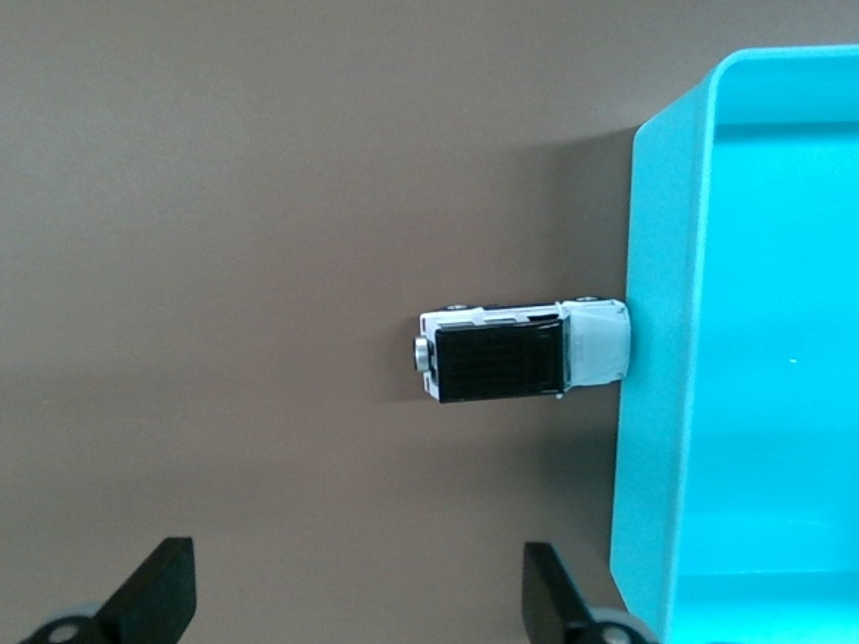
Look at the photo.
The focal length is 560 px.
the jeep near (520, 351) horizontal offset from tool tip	0.078 m right
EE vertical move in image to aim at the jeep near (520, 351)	up
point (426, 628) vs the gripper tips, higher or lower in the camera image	lower
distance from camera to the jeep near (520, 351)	0.309 m
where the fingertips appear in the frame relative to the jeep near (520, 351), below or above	below
